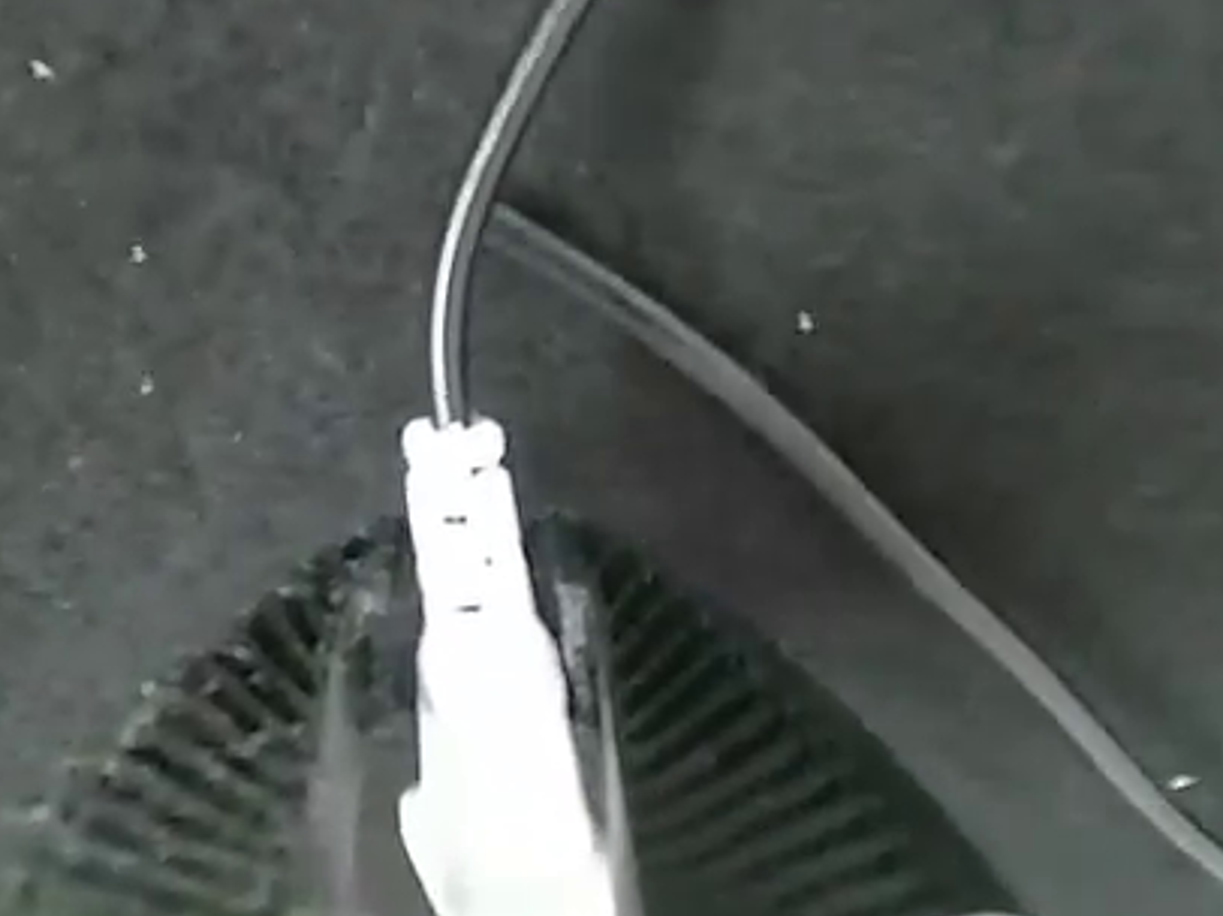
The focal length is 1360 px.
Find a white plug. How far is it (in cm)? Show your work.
Pixel: (498, 830)
Opposite edges: (420, 769), (570, 735)
Apparent size = √((570 - 420)² + (769 - 735)²) = 154 px
Real size ≈ 1.4 cm
Depth = focal length × real size / apparent size = 1360 × 1.4 / 154 = 12.4 cm
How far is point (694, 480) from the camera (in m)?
0.140
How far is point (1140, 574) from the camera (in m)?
0.143
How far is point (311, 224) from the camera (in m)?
0.127
